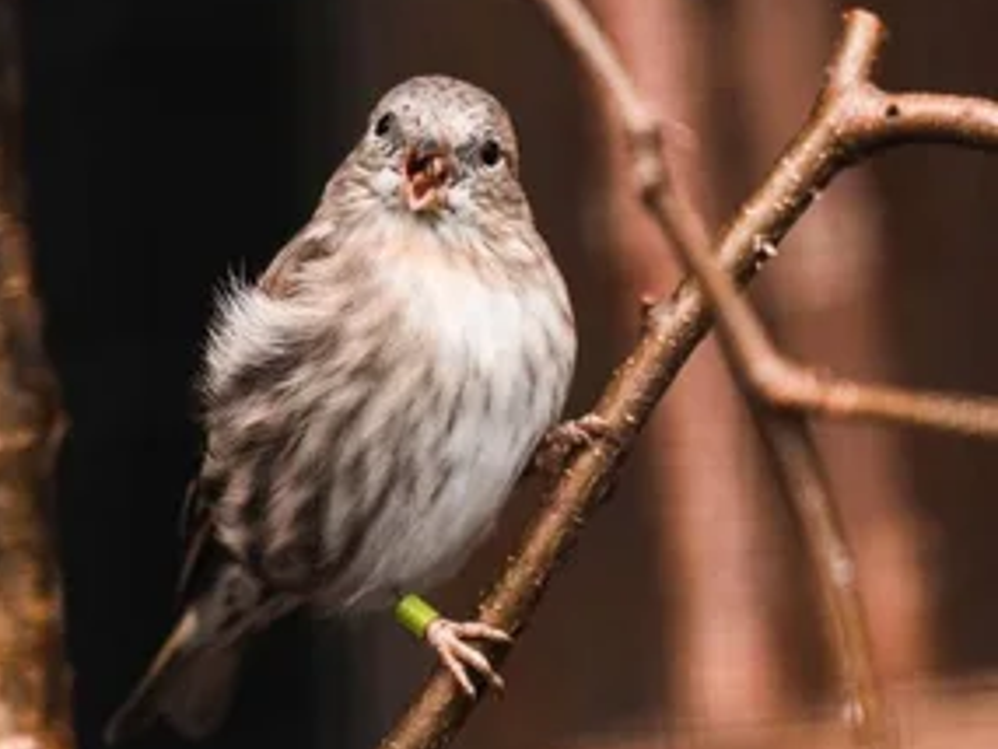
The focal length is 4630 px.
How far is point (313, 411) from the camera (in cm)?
68.7
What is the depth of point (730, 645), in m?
0.864
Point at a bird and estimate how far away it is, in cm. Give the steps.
Position in the image: (365, 404)
Edges: (204, 733), (499, 103)
Size in the image = sqrt((499 - 204)^2 + (733 - 103)^2) = 696 px
True size ≈ 10.0 cm
Distance = focal length * true size / size in the image = 4630 * 10.0 / 696 = 66.5 cm
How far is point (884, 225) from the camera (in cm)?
90.3
